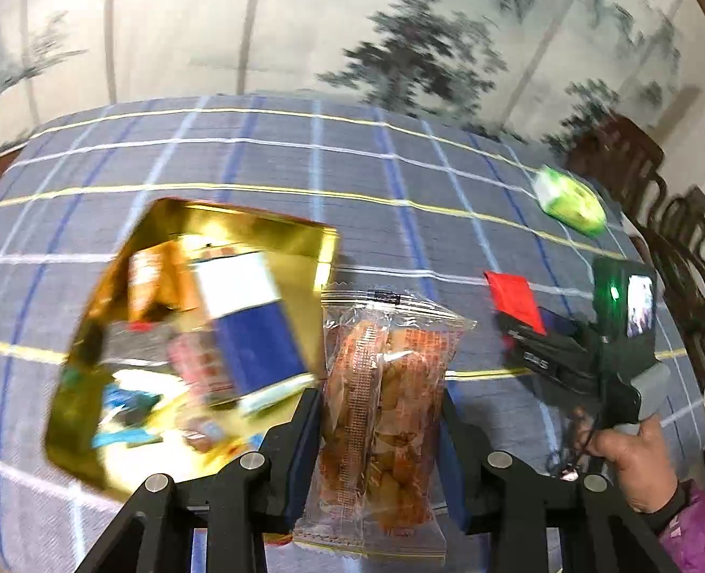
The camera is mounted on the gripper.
- Distance from camera to point [445, 354]: does it exceed 7 cm? True or false?
- True.
- Is point [527, 316] more in the foreground than point [175, 200]? True or false?
- False.
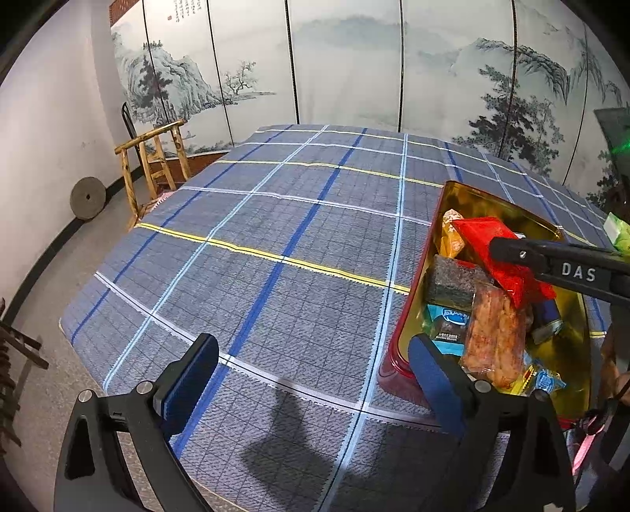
- Distance from camera to point [362, 191]: does it exceed 50 cm? True or false?
- False.
- Is point [225, 125] more in the foreground than point [476, 388]? True or false?
- False.
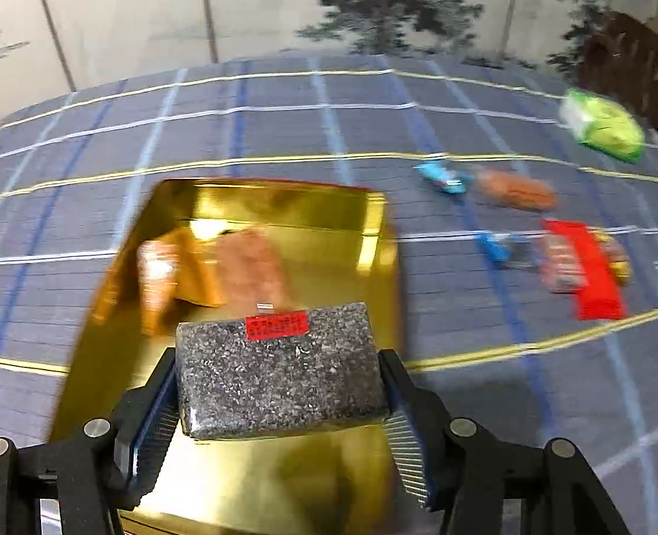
- Distance from camera to point [530, 167]: does it exceed 70 cm? True or false?
- False.
- Is point [449, 216] more in the foreground than point [145, 258]? True or false?
- False.
